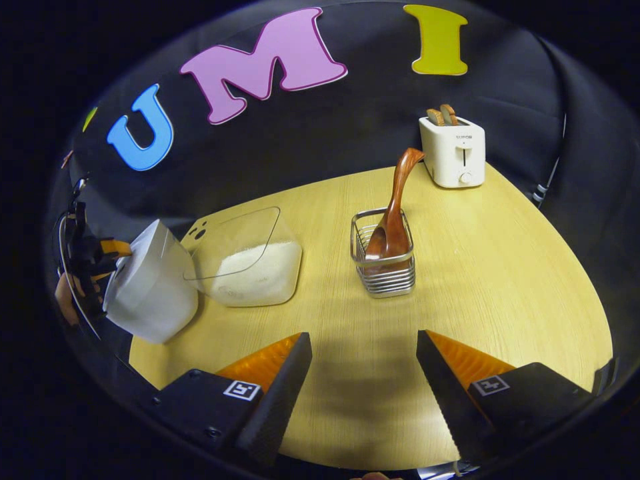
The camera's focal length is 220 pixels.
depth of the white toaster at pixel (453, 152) 34.4 cm
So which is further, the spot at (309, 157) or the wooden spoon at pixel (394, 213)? The spot at (309, 157)
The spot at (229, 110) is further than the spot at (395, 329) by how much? 15.7 cm
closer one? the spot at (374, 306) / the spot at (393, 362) The spot at (393, 362)
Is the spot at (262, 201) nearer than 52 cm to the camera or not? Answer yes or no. No
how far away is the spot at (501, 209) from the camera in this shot 31.7 cm
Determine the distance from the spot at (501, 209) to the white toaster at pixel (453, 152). 17.0 cm
